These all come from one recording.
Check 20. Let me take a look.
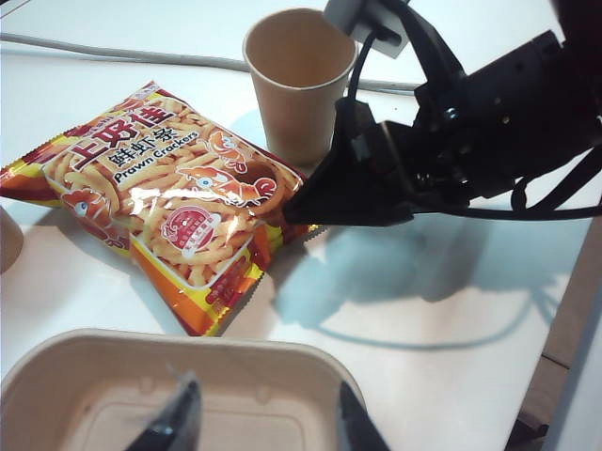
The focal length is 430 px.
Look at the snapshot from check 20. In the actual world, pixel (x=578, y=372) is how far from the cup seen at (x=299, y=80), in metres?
roughly 0.280 metres
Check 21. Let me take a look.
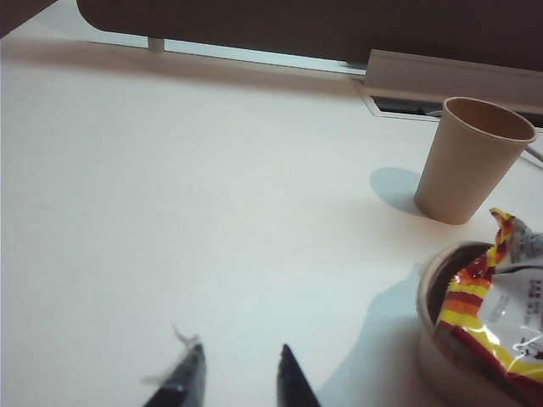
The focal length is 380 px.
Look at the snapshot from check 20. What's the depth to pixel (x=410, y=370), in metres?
Maybe 0.274 metres.
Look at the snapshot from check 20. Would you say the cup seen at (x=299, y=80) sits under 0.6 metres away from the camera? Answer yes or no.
Yes
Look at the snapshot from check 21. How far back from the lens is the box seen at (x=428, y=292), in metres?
0.219 metres or so.
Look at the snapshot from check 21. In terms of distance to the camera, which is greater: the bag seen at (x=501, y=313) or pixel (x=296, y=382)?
The bag seen at (x=501, y=313) is further.
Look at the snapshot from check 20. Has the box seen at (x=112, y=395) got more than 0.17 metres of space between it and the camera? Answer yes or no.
Yes
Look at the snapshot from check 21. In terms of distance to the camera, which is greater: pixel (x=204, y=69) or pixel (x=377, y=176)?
Pixel (x=204, y=69) is further.
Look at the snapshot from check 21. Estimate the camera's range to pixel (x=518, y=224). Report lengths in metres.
Estimated at 0.220 metres.
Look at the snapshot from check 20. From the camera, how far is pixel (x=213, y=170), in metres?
Approximately 0.276 metres.
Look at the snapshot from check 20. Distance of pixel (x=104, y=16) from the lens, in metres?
Roughly 0.422 metres.
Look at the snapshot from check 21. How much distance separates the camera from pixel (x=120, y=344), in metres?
Approximately 0.215 metres.
